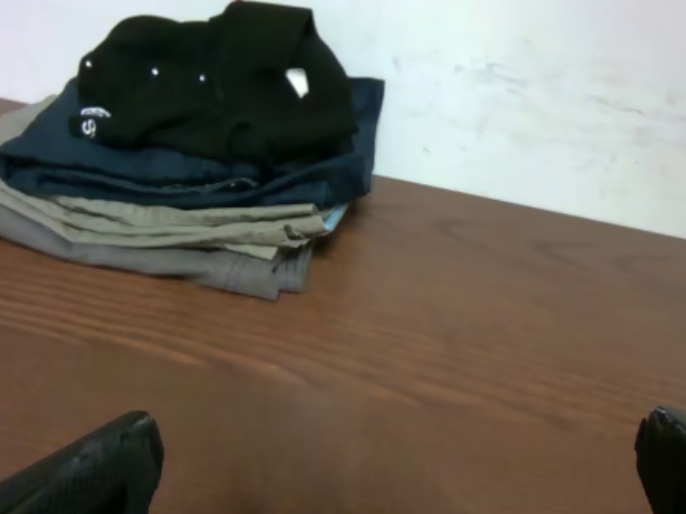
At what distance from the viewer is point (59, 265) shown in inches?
15.25

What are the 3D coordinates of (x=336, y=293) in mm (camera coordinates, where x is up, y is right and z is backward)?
(-29, -4, -403)

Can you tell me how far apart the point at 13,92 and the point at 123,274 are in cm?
38.3

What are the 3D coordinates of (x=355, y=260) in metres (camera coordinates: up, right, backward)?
(-0.003, 0.012, -0.446)

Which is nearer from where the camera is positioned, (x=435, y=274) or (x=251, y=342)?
(x=251, y=342)

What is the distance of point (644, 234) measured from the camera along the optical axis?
0.587 metres

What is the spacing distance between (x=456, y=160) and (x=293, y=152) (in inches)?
9.84

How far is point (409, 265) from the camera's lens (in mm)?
451

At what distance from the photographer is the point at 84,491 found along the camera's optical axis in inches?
3.04

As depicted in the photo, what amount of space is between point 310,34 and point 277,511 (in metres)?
0.387

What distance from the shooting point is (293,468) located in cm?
27.0

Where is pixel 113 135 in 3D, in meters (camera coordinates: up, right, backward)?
(0.089, -0.165, -0.387)

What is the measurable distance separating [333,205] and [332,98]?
9.4 cm

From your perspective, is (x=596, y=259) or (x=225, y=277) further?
(x=596, y=259)

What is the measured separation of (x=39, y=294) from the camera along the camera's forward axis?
0.359 metres

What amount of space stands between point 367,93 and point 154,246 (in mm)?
277

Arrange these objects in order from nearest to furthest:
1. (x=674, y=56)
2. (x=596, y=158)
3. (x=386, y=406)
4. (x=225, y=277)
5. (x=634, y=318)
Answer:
(x=386, y=406)
(x=225, y=277)
(x=634, y=318)
(x=674, y=56)
(x=596, y=158)

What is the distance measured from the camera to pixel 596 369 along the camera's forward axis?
14.35 inches

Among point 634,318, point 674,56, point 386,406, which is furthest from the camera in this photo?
point 674,56

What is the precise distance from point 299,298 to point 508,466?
0.628ft

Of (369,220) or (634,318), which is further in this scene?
(369,220)

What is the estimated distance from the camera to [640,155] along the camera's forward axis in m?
0.542

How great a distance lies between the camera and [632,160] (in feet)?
1.793
